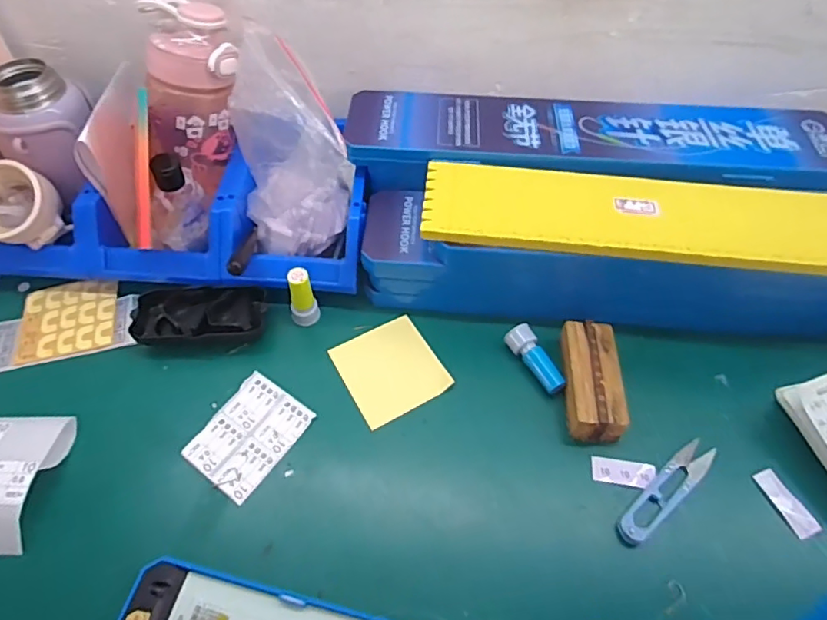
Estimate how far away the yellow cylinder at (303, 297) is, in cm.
47.3
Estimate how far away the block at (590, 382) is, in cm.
44.4
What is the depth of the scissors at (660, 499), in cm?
40.0
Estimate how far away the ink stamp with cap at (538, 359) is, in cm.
45.8
